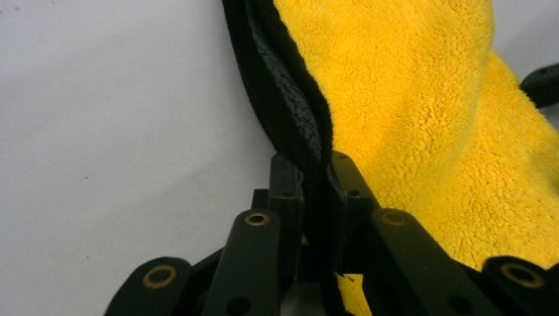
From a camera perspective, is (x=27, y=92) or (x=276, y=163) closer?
(x=276, y=163)

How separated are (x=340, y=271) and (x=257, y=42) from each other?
0.083 metres

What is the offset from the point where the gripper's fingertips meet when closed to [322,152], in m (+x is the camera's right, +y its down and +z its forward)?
(0.004, -0.009, -0.022)

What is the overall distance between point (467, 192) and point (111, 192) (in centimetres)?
13.7

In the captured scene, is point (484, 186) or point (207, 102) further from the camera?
point (207, 102)

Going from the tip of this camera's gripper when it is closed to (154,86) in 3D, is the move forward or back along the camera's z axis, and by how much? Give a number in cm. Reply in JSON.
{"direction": "forward", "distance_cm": 1.8}

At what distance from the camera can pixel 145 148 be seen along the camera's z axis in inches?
4.74

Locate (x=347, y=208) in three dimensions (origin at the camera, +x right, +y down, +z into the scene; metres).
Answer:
(0.017, 0.013, 0.073)

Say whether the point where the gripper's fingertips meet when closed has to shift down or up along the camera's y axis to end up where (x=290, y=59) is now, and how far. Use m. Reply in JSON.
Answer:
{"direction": "up", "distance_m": 0.043}

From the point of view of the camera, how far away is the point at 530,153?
133 millimetres

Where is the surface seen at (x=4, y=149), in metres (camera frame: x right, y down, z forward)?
(-0.107, -0.003, 0.110)

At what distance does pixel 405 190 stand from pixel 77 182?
0.406 feet

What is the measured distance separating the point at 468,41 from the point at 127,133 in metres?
0.164

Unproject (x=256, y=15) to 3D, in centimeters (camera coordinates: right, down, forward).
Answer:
(-0.9, -5.7, 11.4)

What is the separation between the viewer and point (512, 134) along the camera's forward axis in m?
0.136

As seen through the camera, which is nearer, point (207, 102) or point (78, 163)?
point (78, 163)

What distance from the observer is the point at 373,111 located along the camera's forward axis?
11.7cm

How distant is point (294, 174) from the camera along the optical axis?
8.7 cm

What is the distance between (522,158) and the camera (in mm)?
123

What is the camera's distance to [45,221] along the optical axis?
0.340 ft

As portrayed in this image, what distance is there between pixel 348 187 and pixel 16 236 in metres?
0.116

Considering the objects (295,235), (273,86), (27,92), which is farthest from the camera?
(27,92)

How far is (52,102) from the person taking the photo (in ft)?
0.395

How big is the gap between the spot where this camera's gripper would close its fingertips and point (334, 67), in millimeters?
51

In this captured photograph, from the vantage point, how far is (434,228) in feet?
0.332

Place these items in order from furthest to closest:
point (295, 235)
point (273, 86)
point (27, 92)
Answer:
point (27, 92), point (273, 86), point (295, 235)
